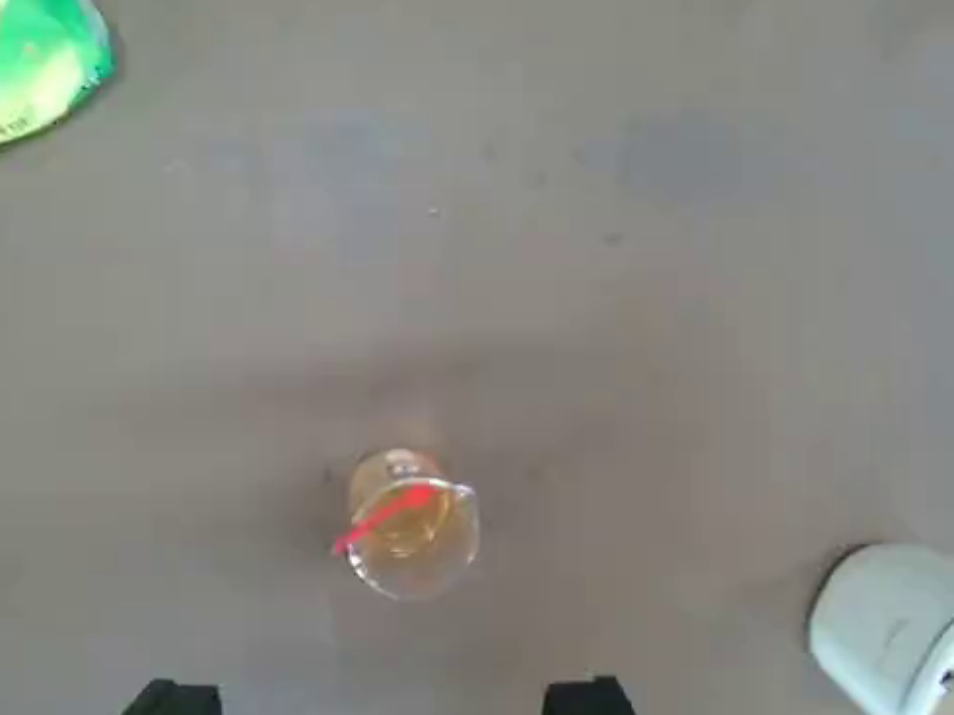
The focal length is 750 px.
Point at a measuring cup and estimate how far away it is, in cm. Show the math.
Location: (414, 539)
Opposite edges: (352, 521), (478, 529)
Apparent size = sqrt((478 - 352)^2 + (529 - 521)^2) = 126 px
True size: about 7.8 cm
Depth = focal length * true size / apparent size = 750 * 7.8 / 126 = 46.4 cm
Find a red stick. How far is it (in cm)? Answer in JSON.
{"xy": [375, 519], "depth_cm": 47.0}
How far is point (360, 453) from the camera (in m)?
0.53
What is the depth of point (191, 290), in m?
0.48
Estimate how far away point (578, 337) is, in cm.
53.0
